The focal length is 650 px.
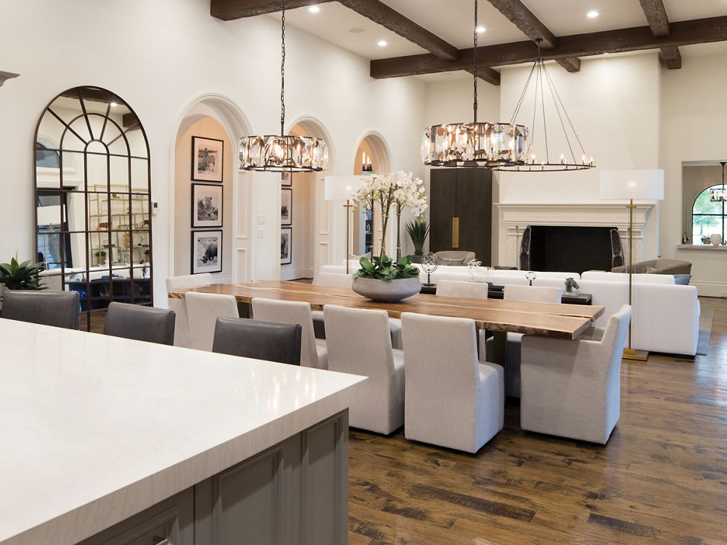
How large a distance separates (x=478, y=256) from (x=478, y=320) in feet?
24.4

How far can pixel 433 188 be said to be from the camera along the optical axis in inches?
427

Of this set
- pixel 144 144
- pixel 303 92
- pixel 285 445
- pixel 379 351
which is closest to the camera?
pixel 285 445

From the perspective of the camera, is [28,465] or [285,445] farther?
[285,445]

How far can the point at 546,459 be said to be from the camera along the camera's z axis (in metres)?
3.27

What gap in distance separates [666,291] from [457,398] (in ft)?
10.1

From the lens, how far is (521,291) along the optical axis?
4.59m

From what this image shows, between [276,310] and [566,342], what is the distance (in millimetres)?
1607

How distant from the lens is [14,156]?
4859mm

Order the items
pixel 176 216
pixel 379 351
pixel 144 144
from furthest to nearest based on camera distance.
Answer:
pixel 176 216 → pixel 144 144 → pixel 379 351

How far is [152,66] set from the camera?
6.02 metres

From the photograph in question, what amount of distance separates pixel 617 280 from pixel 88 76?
493 centimetres

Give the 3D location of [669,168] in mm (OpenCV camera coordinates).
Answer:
(4509, -1537, 9664)

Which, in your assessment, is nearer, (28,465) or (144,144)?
(28,465)

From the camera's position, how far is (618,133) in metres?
9.22

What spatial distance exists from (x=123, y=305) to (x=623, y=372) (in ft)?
12.7

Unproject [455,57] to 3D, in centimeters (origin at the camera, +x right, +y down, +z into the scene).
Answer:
(126, -295, 894)

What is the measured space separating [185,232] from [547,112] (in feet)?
18.5

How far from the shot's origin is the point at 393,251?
10329 millimetres

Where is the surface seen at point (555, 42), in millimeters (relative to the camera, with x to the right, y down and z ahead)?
(2440, -2933, 8304)

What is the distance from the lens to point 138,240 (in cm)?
589

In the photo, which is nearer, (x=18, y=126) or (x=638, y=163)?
(x=18, y=126)

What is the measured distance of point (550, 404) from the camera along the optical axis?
353 cm
